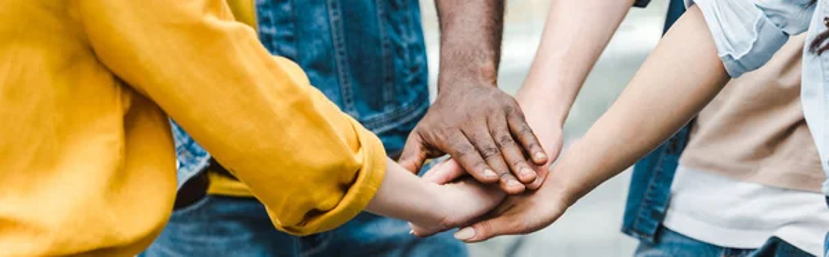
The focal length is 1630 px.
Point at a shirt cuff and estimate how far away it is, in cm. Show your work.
Location: (354, 192)
Opposite edges: (301, 235), (382, 143)
Size in the image = √((382 − 301)² + (235 − 143)²) = 123 px
Physical size ≈ 12.5 cm
Depth = focal length × physical size / size in the image = 1630 × 12.5 / 123 = 165.7 cm
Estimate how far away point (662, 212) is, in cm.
219.7
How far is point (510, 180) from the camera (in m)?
1.98
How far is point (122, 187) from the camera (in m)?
1.55
